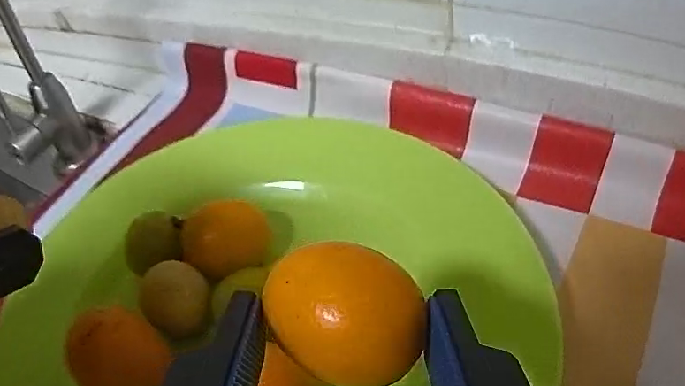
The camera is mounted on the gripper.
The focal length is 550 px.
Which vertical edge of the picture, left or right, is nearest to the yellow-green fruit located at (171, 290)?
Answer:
left
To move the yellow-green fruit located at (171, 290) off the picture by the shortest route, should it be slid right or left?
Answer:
left
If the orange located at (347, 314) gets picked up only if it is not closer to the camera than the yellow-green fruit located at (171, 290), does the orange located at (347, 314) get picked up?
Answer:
no
